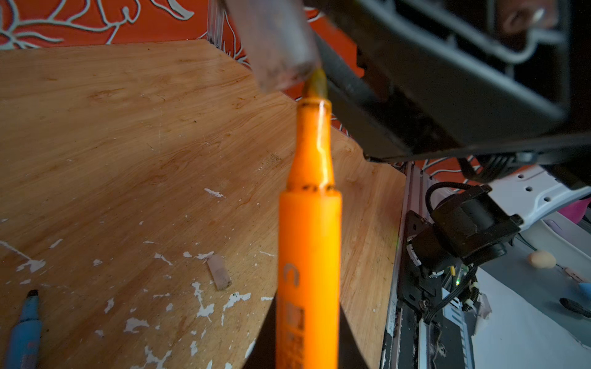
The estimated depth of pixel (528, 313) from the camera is 38.8 cm.
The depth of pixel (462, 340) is 30.3 cm.
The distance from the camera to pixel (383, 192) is 46.8 cm.
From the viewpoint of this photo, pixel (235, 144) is 39.3 cm away.
